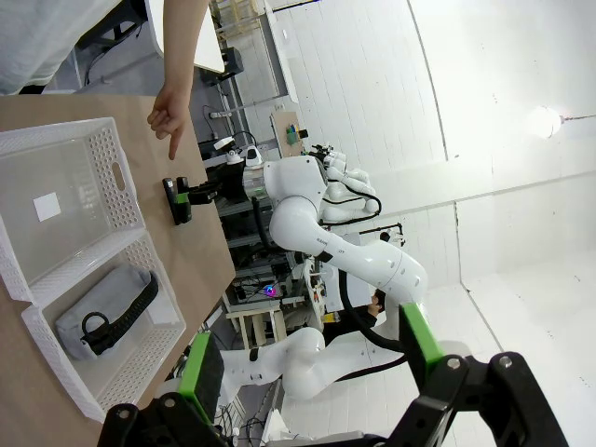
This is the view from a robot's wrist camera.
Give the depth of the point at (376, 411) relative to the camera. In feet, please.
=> That's 9 feet.
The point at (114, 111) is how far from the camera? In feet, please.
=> It's roughly 2 feet from the lens.
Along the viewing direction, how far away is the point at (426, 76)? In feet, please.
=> Estimated at 12 feet.
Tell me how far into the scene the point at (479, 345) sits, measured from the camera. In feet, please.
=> Its depth is about 10 feet.
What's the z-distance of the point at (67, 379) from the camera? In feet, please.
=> Looks like 1 foot.
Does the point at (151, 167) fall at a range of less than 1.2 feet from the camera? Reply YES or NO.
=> NO.
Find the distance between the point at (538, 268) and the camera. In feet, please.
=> I'd estimate 13 feet.
